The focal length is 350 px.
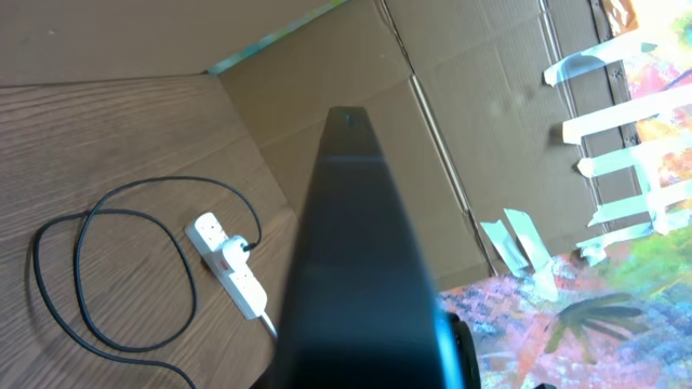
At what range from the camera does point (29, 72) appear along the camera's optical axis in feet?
1.347

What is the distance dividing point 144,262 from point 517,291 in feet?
3.147

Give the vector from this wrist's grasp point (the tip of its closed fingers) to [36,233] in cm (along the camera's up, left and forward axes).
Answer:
(-0.8, 33.5, 28.0)

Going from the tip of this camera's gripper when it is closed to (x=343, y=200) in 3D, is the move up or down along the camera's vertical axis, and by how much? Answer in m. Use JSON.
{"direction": "up", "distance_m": 0.033}

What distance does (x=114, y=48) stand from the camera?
1.521 ft

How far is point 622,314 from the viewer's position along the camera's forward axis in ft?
3.306

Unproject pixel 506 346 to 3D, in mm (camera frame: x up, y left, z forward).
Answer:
(-470, -494, 1083)

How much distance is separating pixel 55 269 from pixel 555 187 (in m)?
1.002

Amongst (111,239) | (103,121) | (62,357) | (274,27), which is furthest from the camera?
(274,27)

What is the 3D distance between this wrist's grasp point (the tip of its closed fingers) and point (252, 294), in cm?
58.8

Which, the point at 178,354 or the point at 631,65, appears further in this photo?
the point at 631,65

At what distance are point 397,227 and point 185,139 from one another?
70.5cm

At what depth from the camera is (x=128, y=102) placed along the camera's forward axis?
0.574 m

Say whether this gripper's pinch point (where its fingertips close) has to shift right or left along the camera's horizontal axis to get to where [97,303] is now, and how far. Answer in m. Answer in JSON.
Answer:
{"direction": "left", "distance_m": 0.290}

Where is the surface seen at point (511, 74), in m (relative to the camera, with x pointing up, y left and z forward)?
(0.284, -0.385, 0.817)

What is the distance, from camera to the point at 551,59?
79.8 cm

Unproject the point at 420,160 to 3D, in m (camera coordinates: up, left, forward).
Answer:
(0.089, -0.187, 0.905)

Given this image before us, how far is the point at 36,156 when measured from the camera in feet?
1.334

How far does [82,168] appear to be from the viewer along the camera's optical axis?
0.454 metres

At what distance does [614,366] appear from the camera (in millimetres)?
1070

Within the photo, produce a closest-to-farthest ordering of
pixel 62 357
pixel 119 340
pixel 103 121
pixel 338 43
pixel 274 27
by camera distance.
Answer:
pixel 62 357
pixel 119 340
pixel 103 121
pixel 274 27
pixel 338 43

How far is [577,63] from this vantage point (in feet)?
2.606

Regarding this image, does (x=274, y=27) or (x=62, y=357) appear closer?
(x=62, y=357)

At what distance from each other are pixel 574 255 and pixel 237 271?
2.931ft

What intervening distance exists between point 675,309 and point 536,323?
14.60 inches

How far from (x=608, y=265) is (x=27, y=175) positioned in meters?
1.239

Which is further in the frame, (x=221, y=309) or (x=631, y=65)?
(x=631, y=65)
